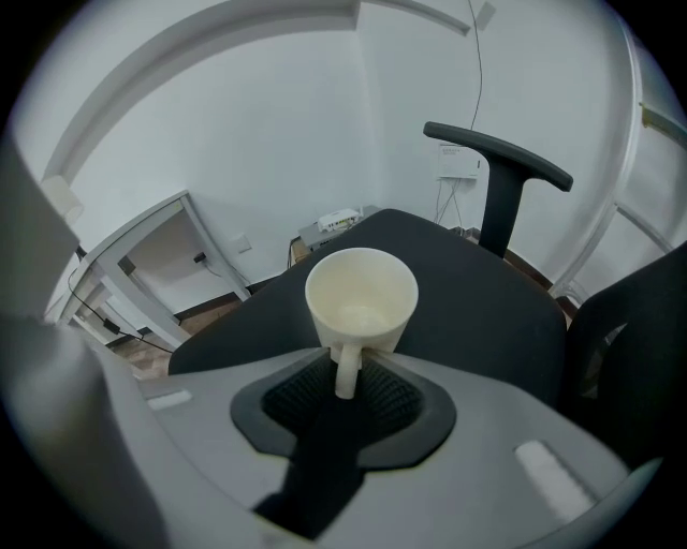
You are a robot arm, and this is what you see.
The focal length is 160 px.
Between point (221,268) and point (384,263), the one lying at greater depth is point (221,268).
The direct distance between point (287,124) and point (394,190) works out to 0.608 metres.
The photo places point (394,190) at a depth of 0.802 metres.
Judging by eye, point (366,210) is 0.726 metres from the camera.
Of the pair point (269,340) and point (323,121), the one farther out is point (323,121).
